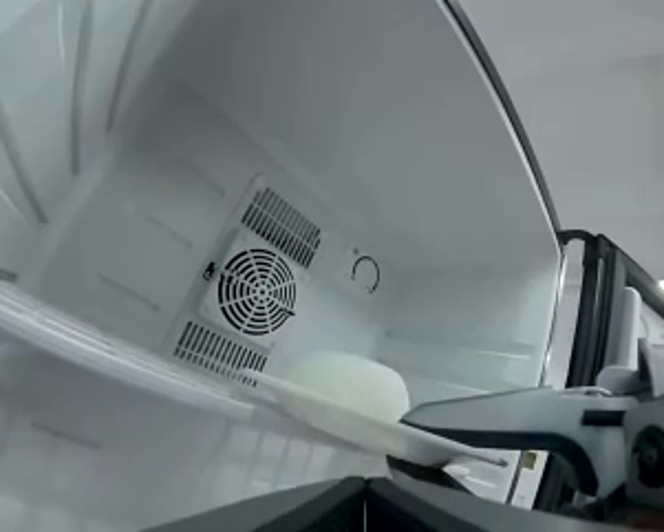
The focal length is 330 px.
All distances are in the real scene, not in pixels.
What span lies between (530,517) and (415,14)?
24.2 centimetres

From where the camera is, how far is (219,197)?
29.6 centimetres

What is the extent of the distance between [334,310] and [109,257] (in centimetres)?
23.0

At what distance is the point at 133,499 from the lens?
0.216 m

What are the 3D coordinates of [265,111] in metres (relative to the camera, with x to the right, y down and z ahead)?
(-0.058, -0.137, 0.287)

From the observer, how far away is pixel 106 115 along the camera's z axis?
7.19 inches

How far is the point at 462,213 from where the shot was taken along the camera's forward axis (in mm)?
307

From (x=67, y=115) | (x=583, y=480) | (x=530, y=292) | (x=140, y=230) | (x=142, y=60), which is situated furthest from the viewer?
(x=530, y=292)

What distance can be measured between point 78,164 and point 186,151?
0.333ft

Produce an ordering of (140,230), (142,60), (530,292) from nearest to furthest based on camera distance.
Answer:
(142,60)
(140,230)
(530,292)

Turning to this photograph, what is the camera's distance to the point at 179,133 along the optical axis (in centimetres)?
27.4

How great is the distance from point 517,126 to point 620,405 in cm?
20.7

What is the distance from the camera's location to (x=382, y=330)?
0.407 m

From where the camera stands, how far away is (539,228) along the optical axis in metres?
0.283

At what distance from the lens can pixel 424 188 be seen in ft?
0.987

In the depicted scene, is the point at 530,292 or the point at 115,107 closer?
the point at 115,107

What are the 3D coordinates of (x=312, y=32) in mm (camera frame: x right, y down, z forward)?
(-15, -156, 205)

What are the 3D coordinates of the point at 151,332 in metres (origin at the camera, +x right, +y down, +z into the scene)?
(-0.146, 0.050, 0.249)

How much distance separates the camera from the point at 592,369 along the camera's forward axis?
0.231 meters

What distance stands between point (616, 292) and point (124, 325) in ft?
1.416

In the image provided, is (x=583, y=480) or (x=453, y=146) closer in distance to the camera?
(x=583, y=480)

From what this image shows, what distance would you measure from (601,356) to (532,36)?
8.533 feet
